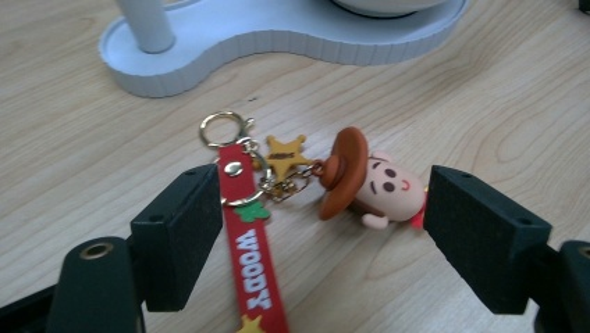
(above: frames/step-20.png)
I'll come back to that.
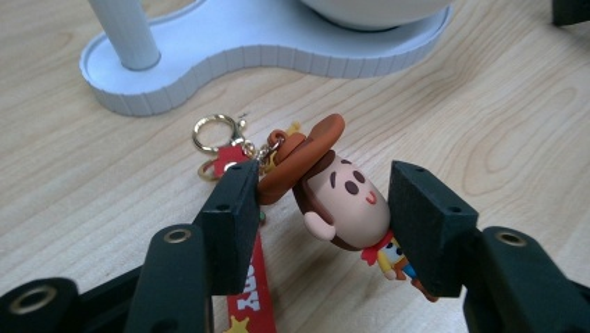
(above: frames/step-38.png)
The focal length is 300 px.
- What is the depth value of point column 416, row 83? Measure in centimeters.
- ~18.9 cm.
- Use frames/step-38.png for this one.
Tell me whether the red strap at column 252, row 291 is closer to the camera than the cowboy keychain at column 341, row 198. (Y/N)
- N.
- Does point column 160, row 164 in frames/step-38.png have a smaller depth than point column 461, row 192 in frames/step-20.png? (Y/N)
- N.
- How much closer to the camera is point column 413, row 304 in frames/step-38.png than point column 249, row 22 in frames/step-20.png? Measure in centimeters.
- 5.2 cm.
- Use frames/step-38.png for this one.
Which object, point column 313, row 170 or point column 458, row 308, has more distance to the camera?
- Point column 458, row 308.
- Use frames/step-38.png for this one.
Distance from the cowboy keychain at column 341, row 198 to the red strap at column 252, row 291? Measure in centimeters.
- ~5.8 cm.
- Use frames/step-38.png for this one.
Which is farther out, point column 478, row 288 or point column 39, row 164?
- Point column 39, row 164.
